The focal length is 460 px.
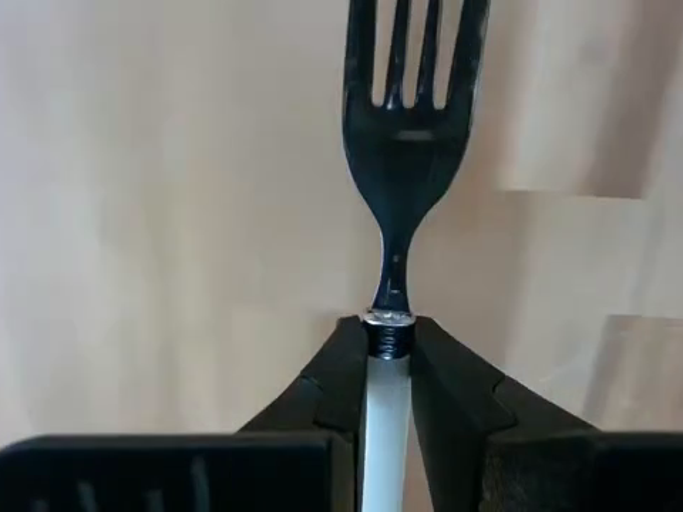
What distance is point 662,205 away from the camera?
136 millimetres

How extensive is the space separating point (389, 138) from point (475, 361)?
4.6 cm

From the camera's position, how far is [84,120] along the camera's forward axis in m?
0.144

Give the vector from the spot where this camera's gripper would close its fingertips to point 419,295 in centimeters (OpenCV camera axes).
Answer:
(1.4, -0.7, 4.5)

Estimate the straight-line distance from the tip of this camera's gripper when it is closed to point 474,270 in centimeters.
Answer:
5.3

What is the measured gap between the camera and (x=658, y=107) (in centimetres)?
12.7

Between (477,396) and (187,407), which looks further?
(187,407)

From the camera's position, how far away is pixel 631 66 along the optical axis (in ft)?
0.407

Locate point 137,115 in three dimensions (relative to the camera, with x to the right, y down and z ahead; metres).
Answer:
(-0.063, -0.043, 0.142)

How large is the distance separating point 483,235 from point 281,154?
0.068m

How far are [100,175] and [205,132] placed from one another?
0.129ft

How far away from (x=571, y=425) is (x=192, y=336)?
0.454 ft

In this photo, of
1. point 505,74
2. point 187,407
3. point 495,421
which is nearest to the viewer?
point 495,421

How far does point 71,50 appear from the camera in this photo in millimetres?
137

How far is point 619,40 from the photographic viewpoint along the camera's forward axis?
0.122m

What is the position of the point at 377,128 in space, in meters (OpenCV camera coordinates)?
(0.007, -0.026, 0.093)

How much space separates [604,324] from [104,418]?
192mm

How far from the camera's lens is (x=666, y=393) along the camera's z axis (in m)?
0.158

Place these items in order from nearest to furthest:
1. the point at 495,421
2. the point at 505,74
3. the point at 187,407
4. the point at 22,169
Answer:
the point at 495,421, the point at 505,74, the point at 22,169, the point at 187,407

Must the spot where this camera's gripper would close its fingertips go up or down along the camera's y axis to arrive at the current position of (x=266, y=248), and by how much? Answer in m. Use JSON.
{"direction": "up", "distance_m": 0.023}

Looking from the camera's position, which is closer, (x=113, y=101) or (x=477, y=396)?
(x=477, y=396)

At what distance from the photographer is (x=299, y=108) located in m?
0.137

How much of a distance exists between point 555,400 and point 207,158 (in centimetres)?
14.6

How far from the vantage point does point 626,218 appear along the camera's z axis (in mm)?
138

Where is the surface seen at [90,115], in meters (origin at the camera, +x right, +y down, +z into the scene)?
(-0.078, -0.044, 0.144)

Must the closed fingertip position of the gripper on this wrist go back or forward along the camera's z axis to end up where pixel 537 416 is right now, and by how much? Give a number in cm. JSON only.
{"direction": "back", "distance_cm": 4.8}

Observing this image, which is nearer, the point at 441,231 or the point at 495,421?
the point at 495,421
